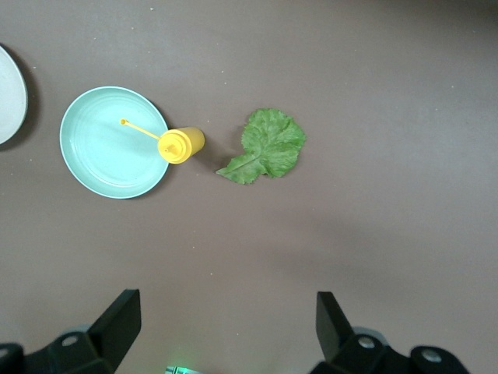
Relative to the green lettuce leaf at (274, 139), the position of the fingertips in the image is lower.
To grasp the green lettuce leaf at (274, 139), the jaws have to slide right.
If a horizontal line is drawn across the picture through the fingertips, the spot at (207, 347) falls below it.
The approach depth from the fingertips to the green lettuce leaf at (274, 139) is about 15.6 inches.
